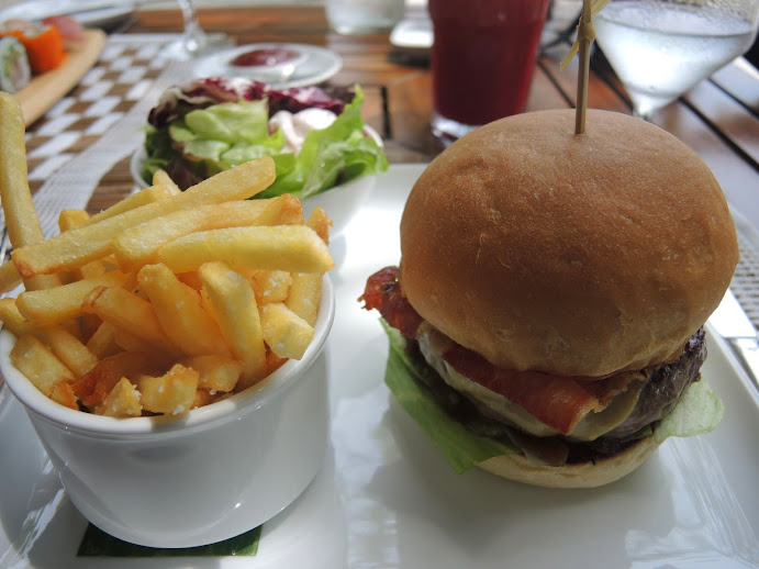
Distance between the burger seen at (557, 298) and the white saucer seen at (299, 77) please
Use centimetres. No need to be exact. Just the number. 35
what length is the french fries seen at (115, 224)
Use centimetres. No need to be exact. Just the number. 8
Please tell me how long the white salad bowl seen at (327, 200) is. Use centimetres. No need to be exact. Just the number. 11
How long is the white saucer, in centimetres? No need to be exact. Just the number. 10
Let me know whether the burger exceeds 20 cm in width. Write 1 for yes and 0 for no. 0
